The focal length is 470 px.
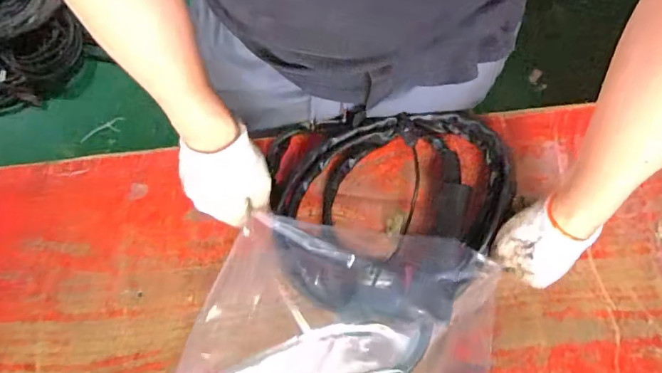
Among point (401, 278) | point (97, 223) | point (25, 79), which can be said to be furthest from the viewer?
point (25, 79)

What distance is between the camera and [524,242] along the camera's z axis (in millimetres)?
474

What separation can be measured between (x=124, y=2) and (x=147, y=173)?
267 mm

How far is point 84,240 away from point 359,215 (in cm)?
34.0

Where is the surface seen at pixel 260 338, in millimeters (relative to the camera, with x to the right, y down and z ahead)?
(-83, 181, 564)

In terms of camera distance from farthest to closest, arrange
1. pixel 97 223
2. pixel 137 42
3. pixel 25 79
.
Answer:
pixel 25 79 → pixel 97 223 → pixel 137 42

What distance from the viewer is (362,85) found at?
456 mm

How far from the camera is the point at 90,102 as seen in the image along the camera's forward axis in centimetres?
143.0

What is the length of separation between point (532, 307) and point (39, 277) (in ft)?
1.93

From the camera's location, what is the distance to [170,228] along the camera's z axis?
58.2cm

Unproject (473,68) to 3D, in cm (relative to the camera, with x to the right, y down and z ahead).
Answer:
(13.4, -11.0, 44.5)

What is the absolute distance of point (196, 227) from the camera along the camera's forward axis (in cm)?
58.4

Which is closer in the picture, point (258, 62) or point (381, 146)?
point (258, 62)

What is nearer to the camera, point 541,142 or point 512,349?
point 512,349

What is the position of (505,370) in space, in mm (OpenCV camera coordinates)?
(197, 207, 535)

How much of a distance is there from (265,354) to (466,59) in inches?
14.13

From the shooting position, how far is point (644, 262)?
56.2 centimetres

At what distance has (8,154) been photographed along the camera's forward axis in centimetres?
139.7

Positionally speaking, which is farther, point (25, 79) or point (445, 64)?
point (25, 79)

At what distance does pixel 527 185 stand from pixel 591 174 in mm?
187

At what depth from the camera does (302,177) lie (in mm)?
562

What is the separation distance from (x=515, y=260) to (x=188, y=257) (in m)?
0.37

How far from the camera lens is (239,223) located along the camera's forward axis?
0.54 metres
